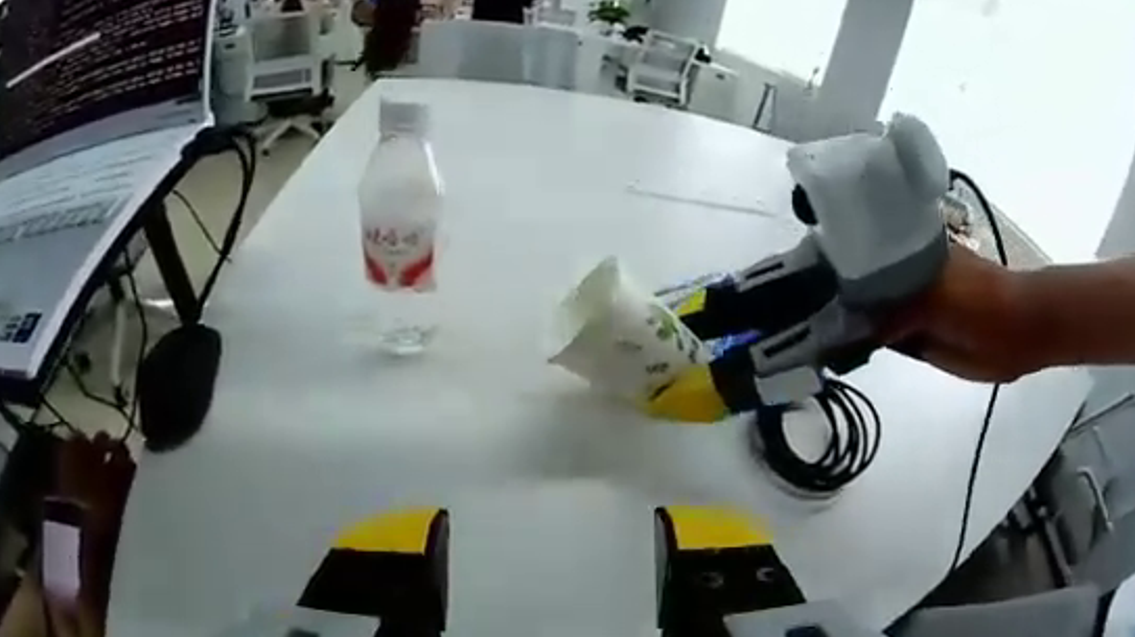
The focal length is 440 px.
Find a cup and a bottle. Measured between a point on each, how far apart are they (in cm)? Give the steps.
Cup: at (619, 337), depth ≈ 21.9 cm
Bottle: at (402, 184), depth ≈ 22.3 cm
Offset in the image plane ≈ 14.1 cm
Depth offset = 22.3 − 21.9 = 0.4 cm
Straight-line distance = √(offset in the image plane² + depth offset²) = √(14.1² + 0.4²) = 14.1 cm
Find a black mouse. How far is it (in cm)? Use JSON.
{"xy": [178, 372], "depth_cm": 22.2}
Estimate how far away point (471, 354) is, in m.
0.317
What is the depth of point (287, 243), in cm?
37.8
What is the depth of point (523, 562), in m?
0.210
